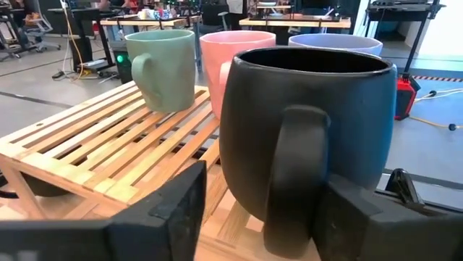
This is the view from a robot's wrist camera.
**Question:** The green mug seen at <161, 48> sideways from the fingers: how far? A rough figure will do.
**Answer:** 9 cm to the left

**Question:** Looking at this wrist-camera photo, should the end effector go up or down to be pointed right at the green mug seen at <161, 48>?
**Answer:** up

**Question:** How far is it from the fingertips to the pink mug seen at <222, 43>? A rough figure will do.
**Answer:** 17 cm

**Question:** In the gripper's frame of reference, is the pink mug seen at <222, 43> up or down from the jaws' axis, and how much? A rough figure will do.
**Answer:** 5 cm up

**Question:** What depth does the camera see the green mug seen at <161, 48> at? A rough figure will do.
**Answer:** 27 cm

